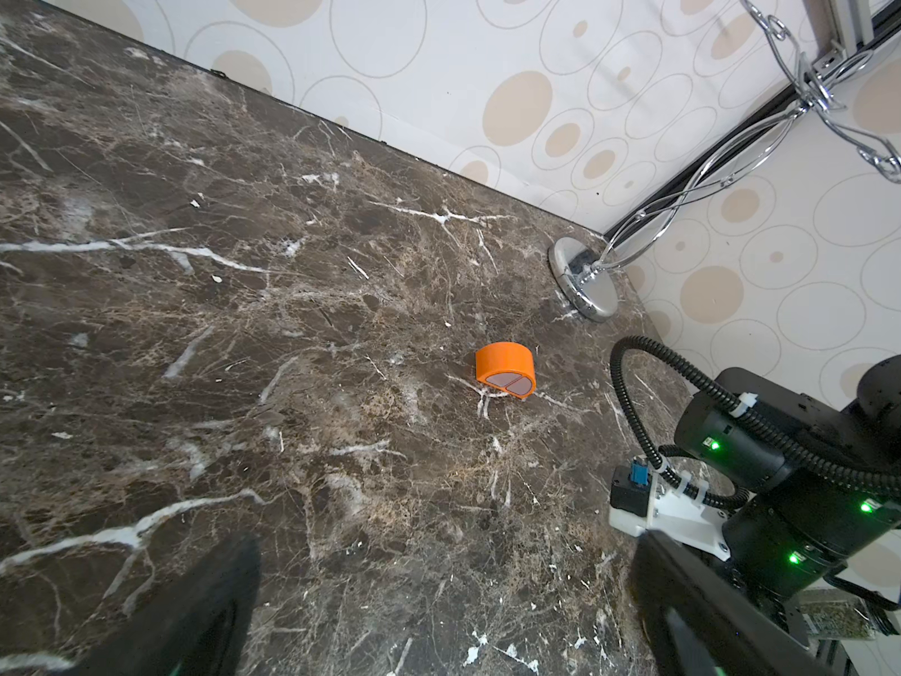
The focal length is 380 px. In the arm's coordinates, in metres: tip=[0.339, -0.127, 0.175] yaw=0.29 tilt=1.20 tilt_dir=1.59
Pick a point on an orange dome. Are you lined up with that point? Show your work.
Orange dome: pixel (504, 370)
Spot straight below the gripper: (268, 602)
Error right in the picture ≈ 0.164 m
Error up in the picture ≈ 0.180 m
Picture right, in the arm's axes = (cos(yaw), sin(yaw)) = (cos(0.29), sin(0.29)) = (0.958, 0.286)
Picture up, in the arm's axes = (-sin(yaw), cos(yaw)) = (-0.286, 0.958)
Move = error right × picture right + error up × picture up = 0.164 × (0.958, 0.286) + 0.180 × (-0.286, 0.958) = (0.106, 0.219) m
Target = tip + move = (0.339, -0.127) + (0.106, 0.219) = (0.445, 0.092) m
Distance to move = √(0.106² + 0.219²) = 0.243 m
Lined up (within 0.02 m)? 0.243 ≥ 0.02, so no
